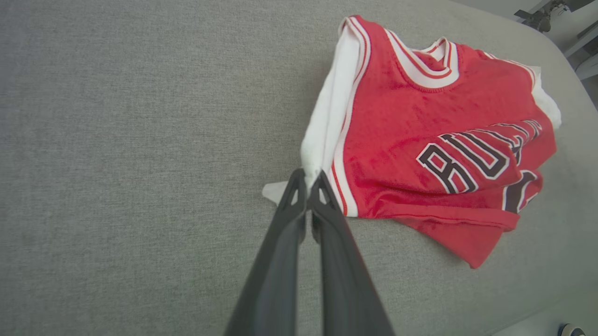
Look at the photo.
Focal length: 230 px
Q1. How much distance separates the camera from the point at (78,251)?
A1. 142 mm

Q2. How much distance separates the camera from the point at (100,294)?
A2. 140 mm

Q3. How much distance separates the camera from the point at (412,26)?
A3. 305 mm

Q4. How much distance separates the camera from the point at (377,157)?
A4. 206 mm

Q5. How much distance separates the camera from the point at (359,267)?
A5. 61 mm

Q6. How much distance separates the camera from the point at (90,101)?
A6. 169 mm

